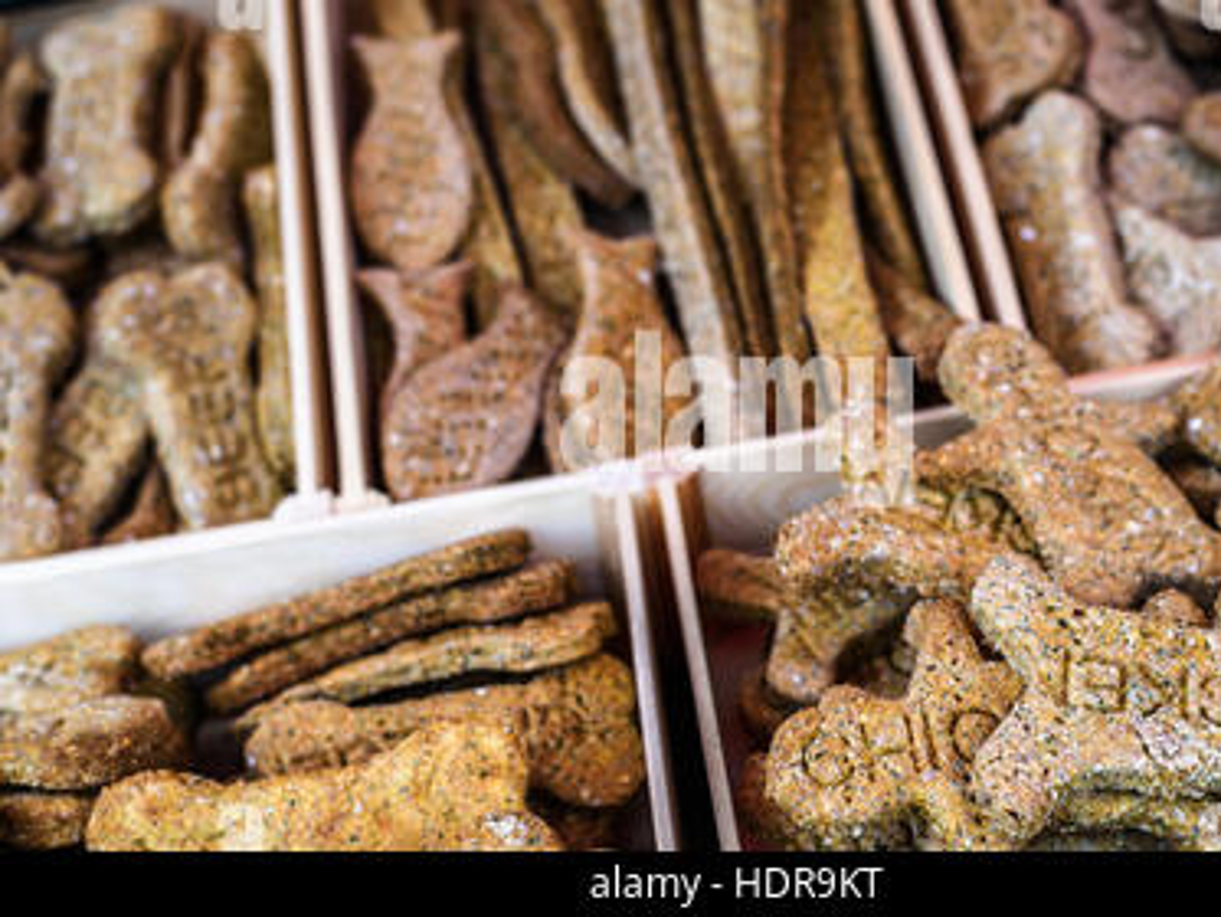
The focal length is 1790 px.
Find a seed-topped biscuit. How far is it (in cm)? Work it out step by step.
Location: (1072, 476)
Opposite edges: (947, 358), (1206, 600)
Size in the image = sqrt((1206 - 947)^2 + (600 - 358)^2) = 354 px
Real size: about 6.8 cm
Depth = focal length * real size / size in the image = 1790 * 6.8 / 354 = 34.4 cm
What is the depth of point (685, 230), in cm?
41.5
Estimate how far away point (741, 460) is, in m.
0.38
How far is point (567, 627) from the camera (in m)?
0.35
